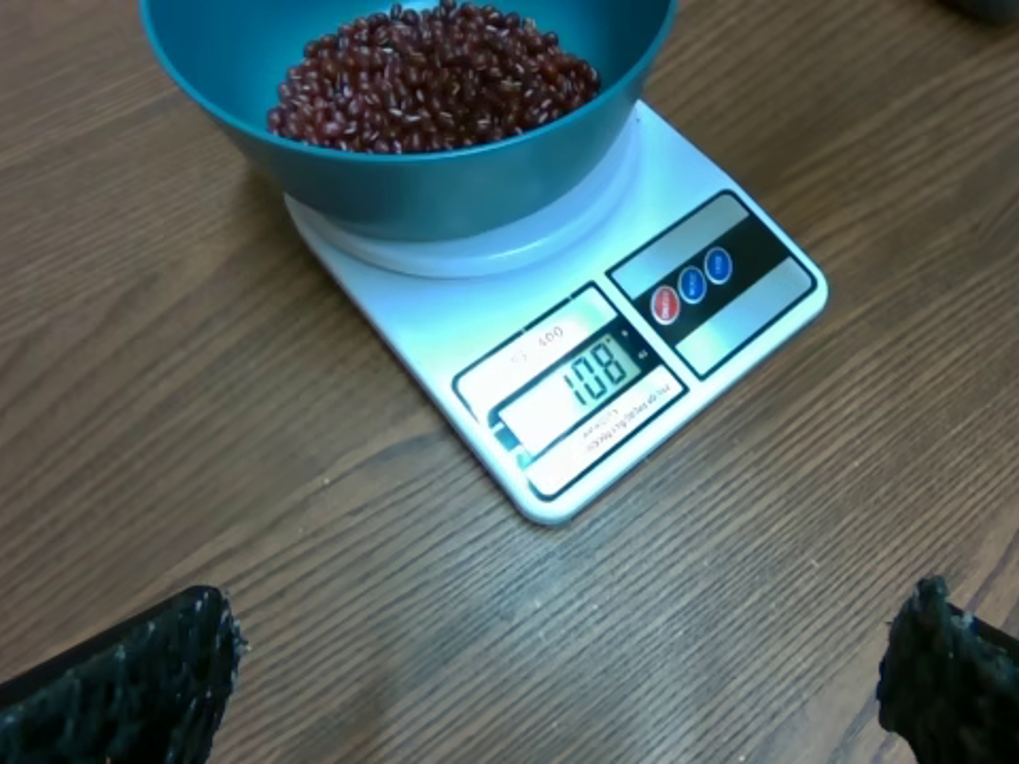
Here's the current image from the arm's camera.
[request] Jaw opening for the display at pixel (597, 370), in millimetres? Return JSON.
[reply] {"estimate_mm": 21}
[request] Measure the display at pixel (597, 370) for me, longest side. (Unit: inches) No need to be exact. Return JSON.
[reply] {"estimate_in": 2}
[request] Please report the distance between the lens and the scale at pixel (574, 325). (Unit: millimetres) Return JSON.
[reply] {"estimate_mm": 254}
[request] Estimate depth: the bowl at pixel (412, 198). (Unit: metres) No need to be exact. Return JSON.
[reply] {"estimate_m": 0.20}
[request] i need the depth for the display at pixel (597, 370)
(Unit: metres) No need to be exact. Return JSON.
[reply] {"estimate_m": 0.25}
